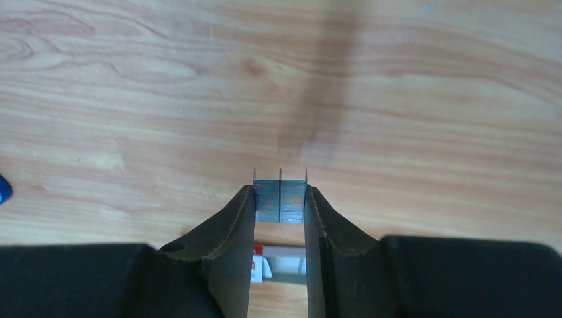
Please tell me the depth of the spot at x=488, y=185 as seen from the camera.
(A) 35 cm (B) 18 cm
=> B
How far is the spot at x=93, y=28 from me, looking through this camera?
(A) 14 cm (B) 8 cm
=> A
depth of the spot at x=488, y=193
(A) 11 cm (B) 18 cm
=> B
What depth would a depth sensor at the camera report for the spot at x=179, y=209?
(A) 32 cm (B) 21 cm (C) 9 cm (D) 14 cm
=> B
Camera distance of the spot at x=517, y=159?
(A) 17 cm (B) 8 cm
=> A
